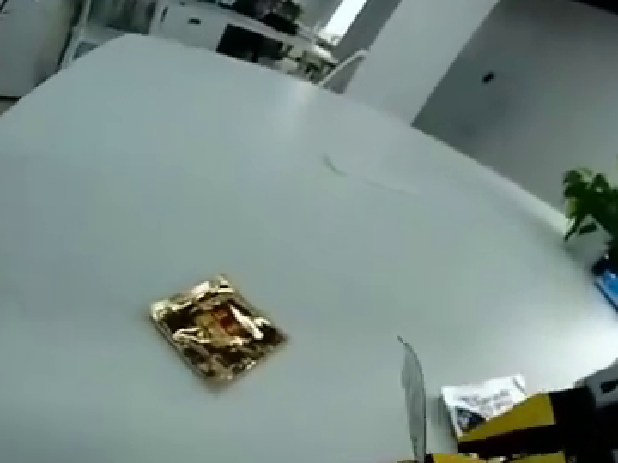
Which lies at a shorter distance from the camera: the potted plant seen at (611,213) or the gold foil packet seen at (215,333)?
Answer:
The gold foil packet, I think.
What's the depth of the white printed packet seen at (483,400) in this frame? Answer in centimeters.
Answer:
Maybe 23 cm.
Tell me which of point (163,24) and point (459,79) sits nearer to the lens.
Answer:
Point (163,24) is closest.
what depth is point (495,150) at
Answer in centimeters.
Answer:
278 cm from the camera.
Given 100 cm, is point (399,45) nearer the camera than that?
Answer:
no
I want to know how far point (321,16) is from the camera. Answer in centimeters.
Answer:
I'd estimate 540 cm.
